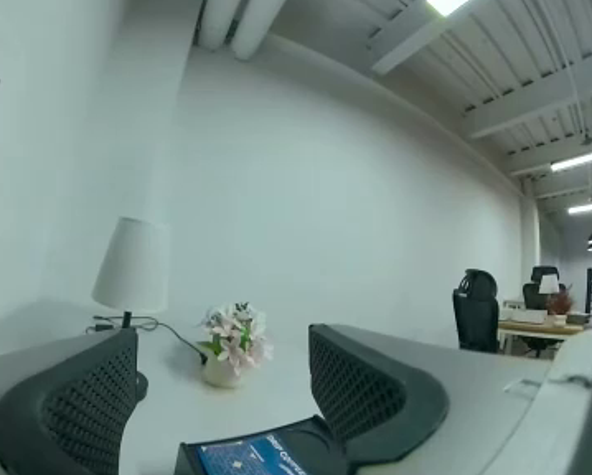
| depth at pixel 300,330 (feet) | 5 |
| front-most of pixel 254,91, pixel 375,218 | pixel 254,91 |
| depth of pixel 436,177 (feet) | 7 |
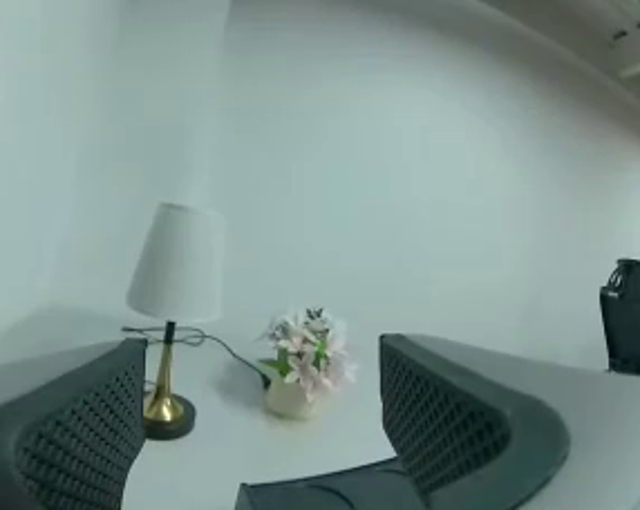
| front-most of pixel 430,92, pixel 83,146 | pixel 83,146 |
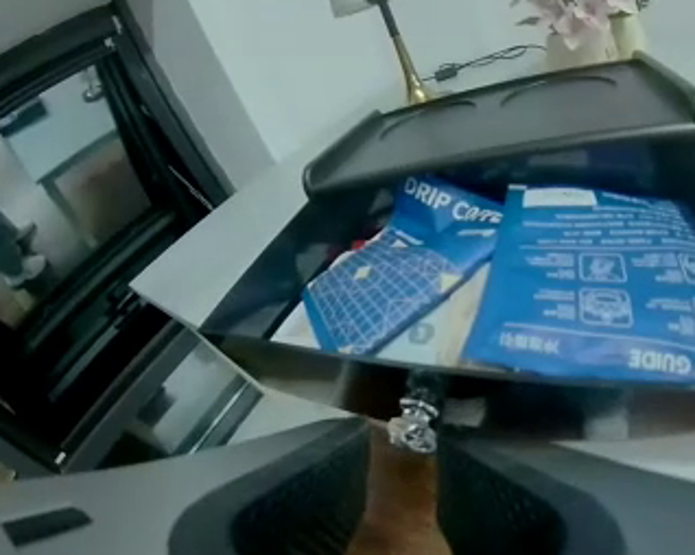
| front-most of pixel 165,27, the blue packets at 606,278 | blue packets at 606,278 |
